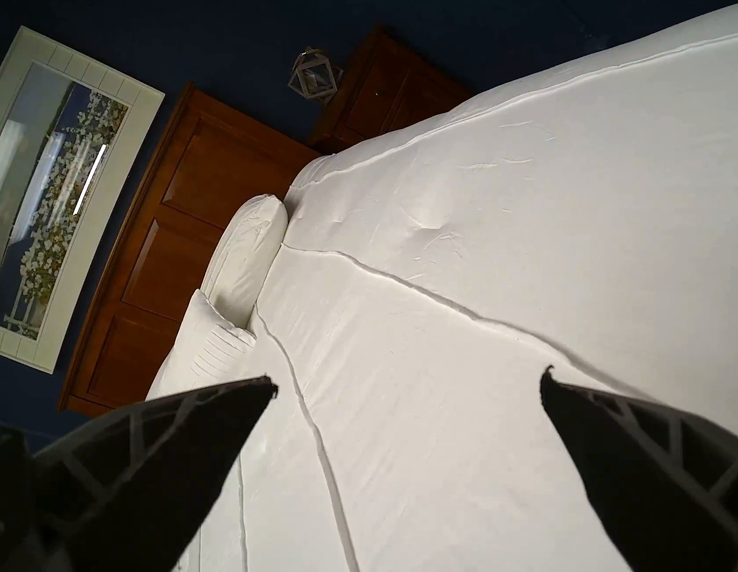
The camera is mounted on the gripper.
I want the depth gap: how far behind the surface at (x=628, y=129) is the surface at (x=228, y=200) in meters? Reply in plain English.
Roughly 1.75 meters.
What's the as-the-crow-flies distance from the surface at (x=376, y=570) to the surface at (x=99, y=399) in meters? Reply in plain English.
They're about 2.18 meters apart.
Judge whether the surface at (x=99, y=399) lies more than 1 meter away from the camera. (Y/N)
Y
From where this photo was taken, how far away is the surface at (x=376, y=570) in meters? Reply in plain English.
Roughly 0.29 meters from the viewpoint.
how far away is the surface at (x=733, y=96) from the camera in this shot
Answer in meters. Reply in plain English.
It's 0.20 meters away.
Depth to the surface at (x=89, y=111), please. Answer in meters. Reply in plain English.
I'd say 1.81 meters.
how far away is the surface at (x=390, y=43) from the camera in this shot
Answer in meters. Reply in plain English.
1.68 meters from the camera.
